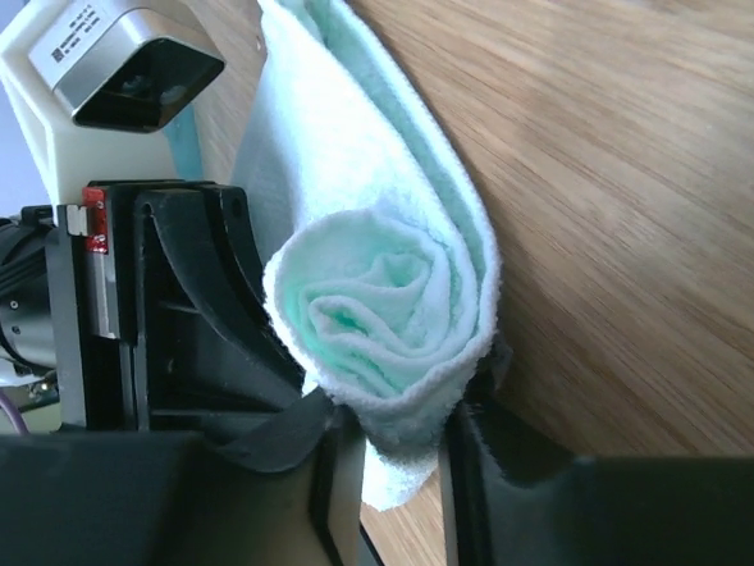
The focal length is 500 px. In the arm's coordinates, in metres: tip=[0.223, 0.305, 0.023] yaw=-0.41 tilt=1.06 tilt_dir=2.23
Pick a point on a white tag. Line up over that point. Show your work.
White tag: pixel (83, 22)
Spot straight below the gripper: (440, 354)
Gap right in the picture ≈ -0.090 m
Gap up in the picture ≈ 0.094 m
Picture right, in the arm's axes = (cos(yaw), sin(yaw)) = (cos(-0.41), sin(-0.41)) = (0.917, -0.399)
Picture up, in the arm's axes = (-sin(yaw), cos(yaw)) = (0.399, 0.917)
Move = gap right · picture right + gap up · picture up = -0.090 · (0.917, -0.399) + 0.094 · (0.399, 0.917) = (-0.045, 0.122) m
Target = tip + move = (0.223, 0.305) + (-0.045, 0.122) = (0.178, 0.427) m
Distance to move = √((-0.045)² + 0.122²) = 0.130 m
Lined up before the move (within 0.02 m)? 0.130 ≥ 0.02, so no
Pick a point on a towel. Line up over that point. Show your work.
Towel: pixel (374, 229)
Spot straight below the gripper: (440, 354)
Gap right in the picture ≈ -0.005 m
Gap up in the picture ≈ 0.041 m
Picture right, in the arm's axes = (cos(yaw), sin(yaw)) = (cos(-0.41), sin(-0.41)) = (0.917, -0.399)
Picture up, in the arm's axes = (-sin(yaw), cos(yaw)) = (0.399, 0.917)
Move = gap right · picture right + gap up · picture up = -0.005 · (0.917, -0.399) + 0.041 · (0.399, 0.917) = (0.012, 0.040) m
Target = tip + move = (0.223, 0.305) + (0.012, 0.040) = (0.235, 0.345) m
Distance to move = √(0.012² + 0.040²) = 0.042 m
Lined up before the move (within 0.02 m)? 0.042 ≥ 0.02, so no
